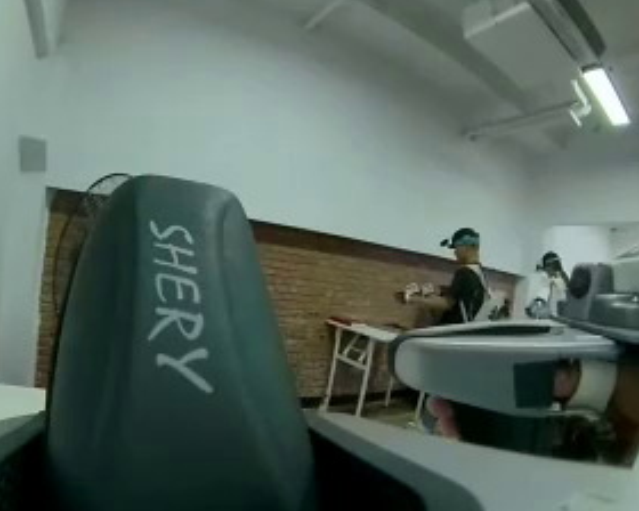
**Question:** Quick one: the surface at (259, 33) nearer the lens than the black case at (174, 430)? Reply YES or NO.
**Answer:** NO.

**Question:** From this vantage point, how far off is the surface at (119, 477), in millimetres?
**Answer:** 63 millimetres.

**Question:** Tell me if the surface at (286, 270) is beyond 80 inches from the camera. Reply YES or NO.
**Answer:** YES.

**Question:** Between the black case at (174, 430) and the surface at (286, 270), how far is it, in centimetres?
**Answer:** 245.3 centimetres.

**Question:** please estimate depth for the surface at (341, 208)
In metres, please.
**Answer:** 2.610 metres.

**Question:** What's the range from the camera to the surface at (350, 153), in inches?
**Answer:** 104.1 inches.

